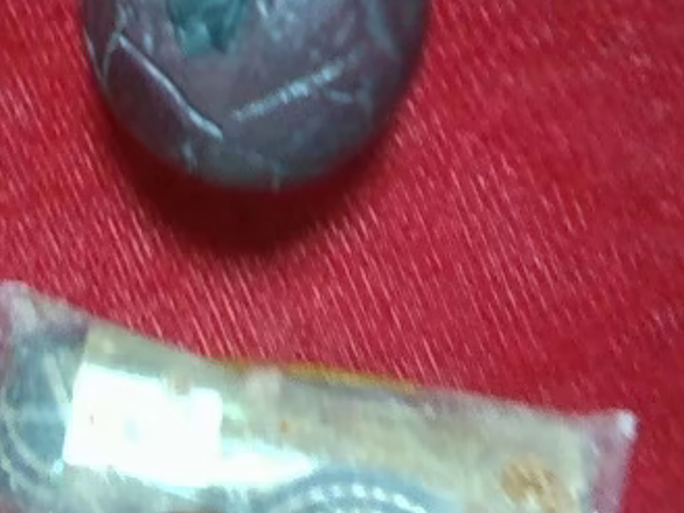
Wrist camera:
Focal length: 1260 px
Input: Is it the case that the spot at pixel (123, 69) is closer to the camera than the spot at pixel (620, 34)?
Output: yes
Input: Would you say the spot at pixel (369, 152) or the spot at pixel (277, 146) is farther from the camera?
Output: the spot at pixel (369, 152)
Input: How far from the camera would you say the spot at pixel (3, 92) is?
Output: 24.1cm
Input: How far from the spot at pixel (369, 152) is the spot at pixel (620, 34)?
Output: 5.3cm
Input: dist the spot at pixel (275, 443) to the spot at pixel (277, 146)?
Output: 5.2cm
Input: distance from camera to the spot at pixel (275, 443)?
Output: 21.7cm
Input: What distance separates the spot at pixel (48, 235) from the camera?
Output: 24.5cm
